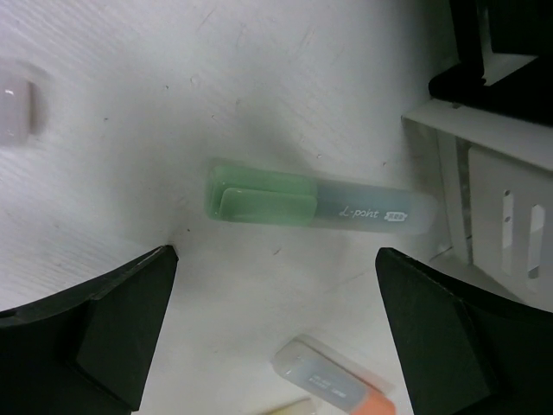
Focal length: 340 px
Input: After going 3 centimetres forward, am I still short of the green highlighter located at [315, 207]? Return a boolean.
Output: false
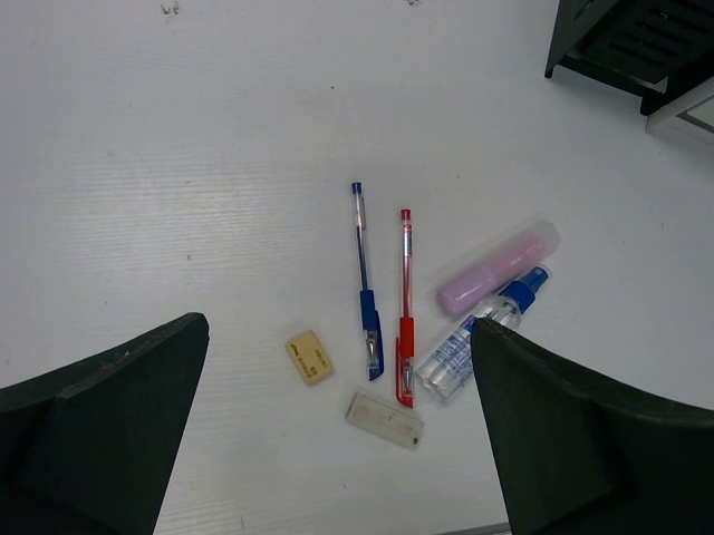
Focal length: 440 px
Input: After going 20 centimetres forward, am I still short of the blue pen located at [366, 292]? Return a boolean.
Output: false
